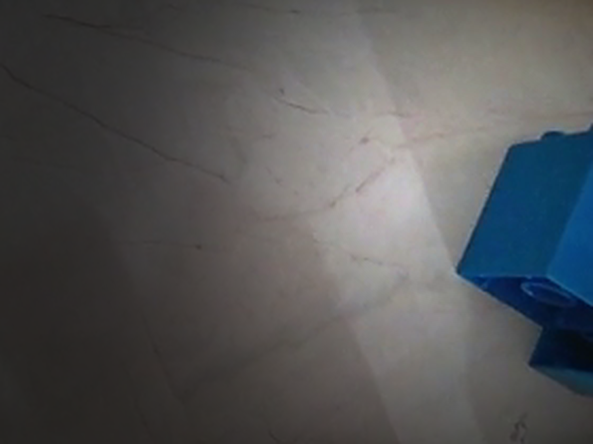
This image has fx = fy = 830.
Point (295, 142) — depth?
Approximately 204mm
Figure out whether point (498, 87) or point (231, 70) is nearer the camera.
Point (231, 70)
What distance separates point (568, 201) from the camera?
Approximately 203mm
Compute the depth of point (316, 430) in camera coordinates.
Approximately 203mm
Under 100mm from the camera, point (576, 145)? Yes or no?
No
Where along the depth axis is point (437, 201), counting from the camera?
Approximately 222mm
